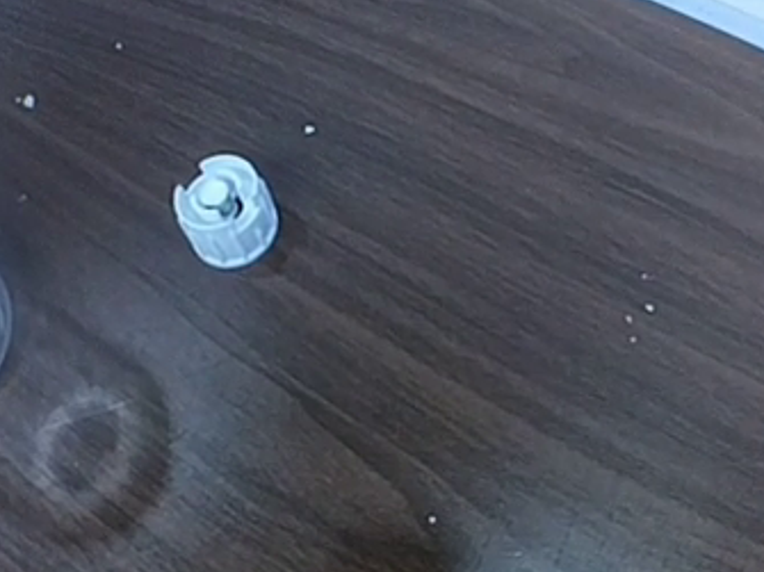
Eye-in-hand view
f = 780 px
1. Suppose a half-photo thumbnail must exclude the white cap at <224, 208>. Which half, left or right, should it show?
Right
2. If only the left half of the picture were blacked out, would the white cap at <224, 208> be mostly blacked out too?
Yes
